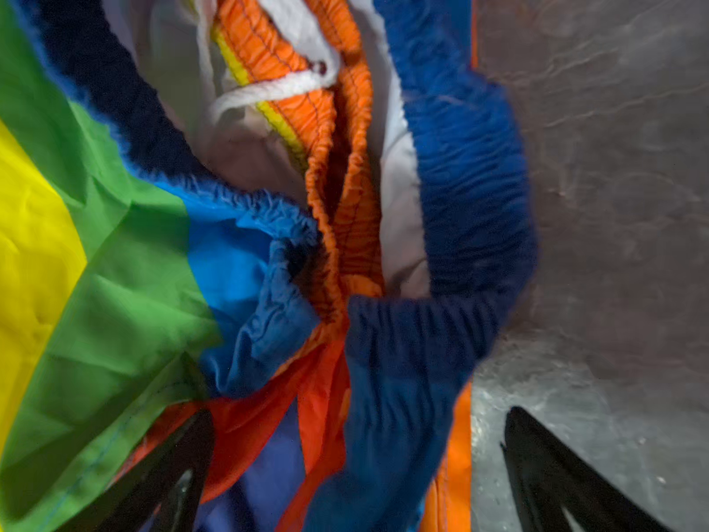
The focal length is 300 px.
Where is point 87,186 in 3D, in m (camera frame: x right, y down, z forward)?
(-0.105, -0.029, 0.116)

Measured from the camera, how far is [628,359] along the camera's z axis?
0.367 ft

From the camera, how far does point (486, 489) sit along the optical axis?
131 mm

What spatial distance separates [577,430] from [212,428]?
135 millimetres

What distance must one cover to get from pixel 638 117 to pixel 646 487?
127mm

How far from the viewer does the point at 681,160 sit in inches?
4.04

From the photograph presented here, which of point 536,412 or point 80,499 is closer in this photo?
point 80,499

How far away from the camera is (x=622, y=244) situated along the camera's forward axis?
11.0cm

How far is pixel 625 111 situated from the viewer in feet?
0.348

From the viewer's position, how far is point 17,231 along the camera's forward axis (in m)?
0.113

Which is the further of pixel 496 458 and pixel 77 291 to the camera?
pixel 496 458

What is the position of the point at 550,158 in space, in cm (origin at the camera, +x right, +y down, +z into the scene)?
(7.5, -3.9, 11.4)

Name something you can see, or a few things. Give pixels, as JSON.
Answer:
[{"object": "shiny rainbow-striped cloth shorts", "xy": [86, 257]}]

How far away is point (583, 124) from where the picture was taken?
110mm

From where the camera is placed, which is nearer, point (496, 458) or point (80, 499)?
point (80, 499)

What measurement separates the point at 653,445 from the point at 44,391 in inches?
8.33

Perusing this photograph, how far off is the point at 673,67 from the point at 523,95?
0.046m

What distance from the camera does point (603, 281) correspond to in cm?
11.2
